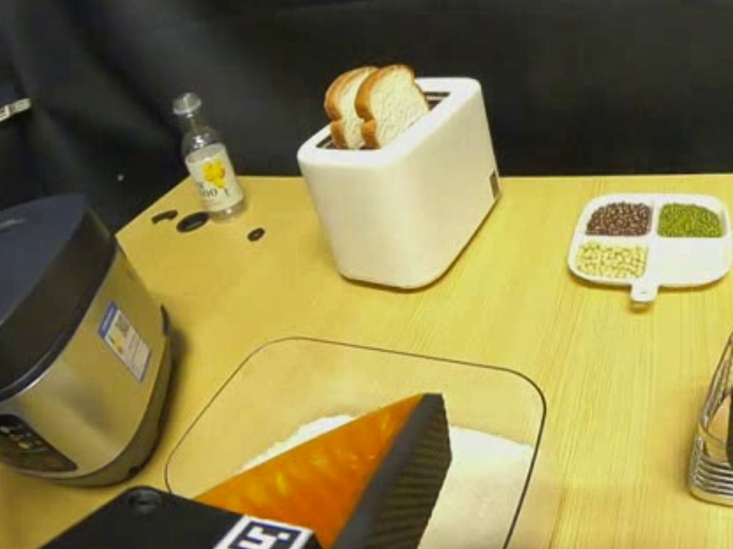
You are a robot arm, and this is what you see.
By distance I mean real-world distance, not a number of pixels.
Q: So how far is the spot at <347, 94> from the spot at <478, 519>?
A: 0.408 m
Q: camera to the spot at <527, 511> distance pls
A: 0.267 m
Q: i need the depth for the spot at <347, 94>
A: 0.501 m
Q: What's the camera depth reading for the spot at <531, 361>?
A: 0.440 m
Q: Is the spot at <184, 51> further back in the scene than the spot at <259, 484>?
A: yes
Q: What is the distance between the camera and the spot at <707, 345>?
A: 0.384 m
